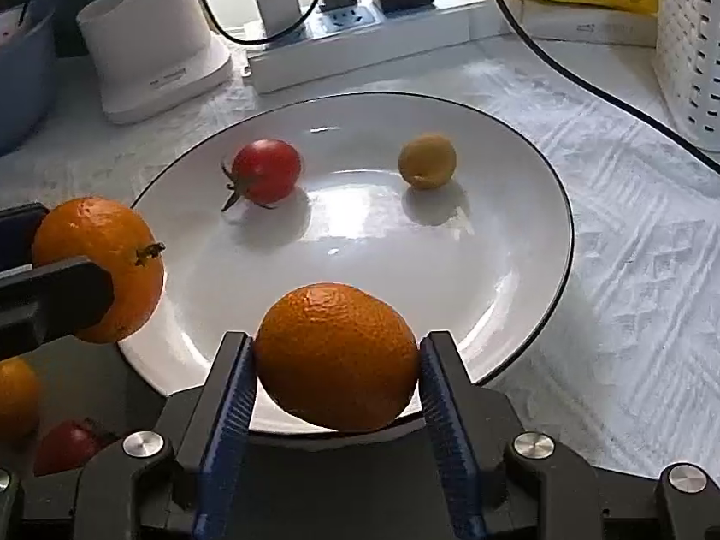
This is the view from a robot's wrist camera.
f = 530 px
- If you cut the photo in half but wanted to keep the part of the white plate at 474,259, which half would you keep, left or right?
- right
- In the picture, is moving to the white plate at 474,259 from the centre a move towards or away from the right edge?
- towards
